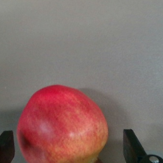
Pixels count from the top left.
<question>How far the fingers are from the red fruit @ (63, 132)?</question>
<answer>It's 3.2 cm.</answer>
